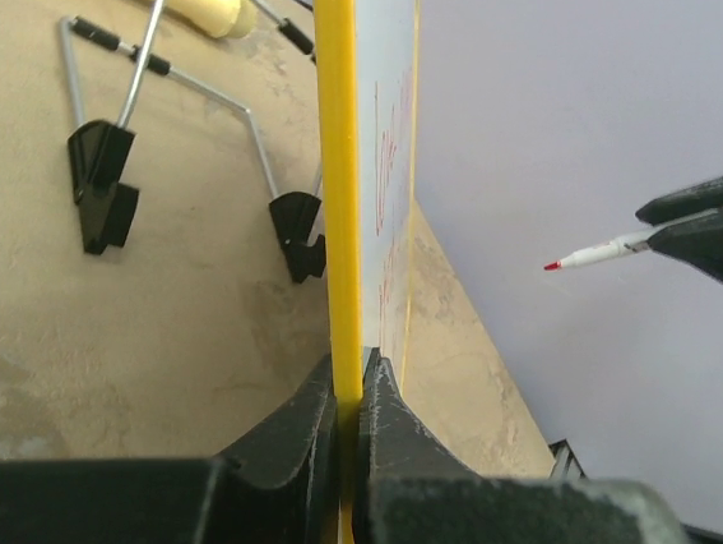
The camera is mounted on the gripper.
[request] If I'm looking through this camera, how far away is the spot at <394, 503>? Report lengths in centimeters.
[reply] 3.6cm
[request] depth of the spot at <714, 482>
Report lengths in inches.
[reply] 21.8in
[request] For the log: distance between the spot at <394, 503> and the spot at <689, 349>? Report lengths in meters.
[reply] 0.652m
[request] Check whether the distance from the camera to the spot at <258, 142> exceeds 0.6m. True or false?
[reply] false
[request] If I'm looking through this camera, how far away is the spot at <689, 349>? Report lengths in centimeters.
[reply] 55.9cm
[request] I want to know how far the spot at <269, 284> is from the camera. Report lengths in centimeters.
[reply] 35.0cm
